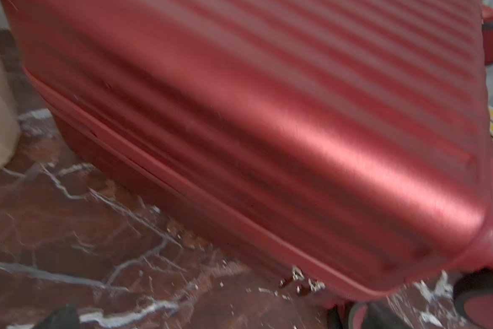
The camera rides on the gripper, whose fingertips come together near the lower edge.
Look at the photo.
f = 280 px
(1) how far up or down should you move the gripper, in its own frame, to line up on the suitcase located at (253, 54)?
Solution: Up 60 mm.
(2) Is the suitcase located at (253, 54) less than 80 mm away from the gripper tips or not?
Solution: No.
